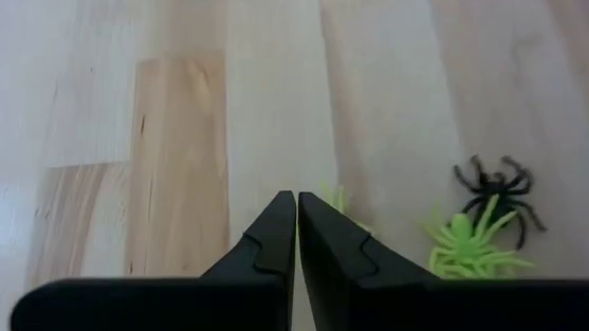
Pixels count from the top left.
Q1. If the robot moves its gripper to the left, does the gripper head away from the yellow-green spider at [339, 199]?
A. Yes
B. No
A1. A

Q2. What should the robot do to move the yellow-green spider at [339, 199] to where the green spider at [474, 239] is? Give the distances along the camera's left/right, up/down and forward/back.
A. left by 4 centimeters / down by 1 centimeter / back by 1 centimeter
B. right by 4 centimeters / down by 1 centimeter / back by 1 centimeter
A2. B

